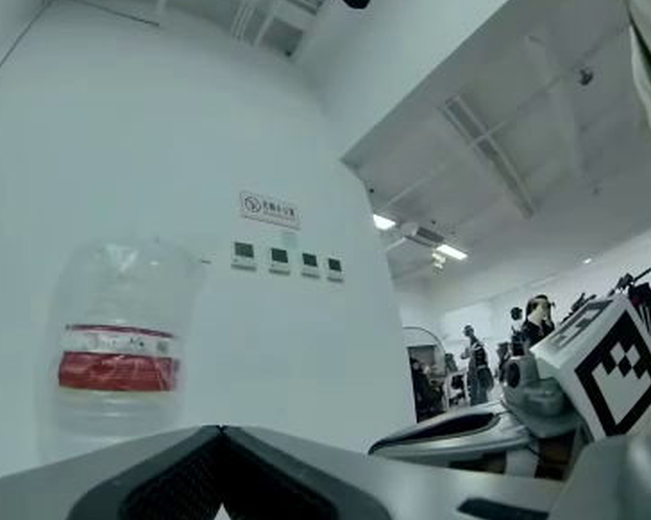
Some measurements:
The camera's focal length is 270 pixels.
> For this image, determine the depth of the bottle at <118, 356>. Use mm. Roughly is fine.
305 mm
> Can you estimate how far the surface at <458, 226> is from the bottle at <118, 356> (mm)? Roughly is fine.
6527 mm
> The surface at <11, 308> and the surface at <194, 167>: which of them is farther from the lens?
the surface at <194, 167>
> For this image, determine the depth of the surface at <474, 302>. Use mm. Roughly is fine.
6550 mm
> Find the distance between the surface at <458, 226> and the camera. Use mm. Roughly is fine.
5948 mm
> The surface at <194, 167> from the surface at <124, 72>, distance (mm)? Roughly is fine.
654 mm
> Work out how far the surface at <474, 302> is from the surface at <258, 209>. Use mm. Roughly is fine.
6850 mm
